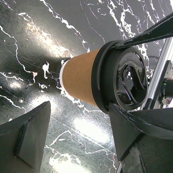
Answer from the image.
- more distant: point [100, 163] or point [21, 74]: point [100, 163]
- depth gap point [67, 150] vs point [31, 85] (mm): 50
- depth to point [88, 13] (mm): 245
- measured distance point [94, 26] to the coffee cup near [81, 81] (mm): 140
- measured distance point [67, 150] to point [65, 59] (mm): 154
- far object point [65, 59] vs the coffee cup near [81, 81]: point [65, 59]
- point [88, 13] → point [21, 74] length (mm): 157
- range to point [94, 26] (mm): 257
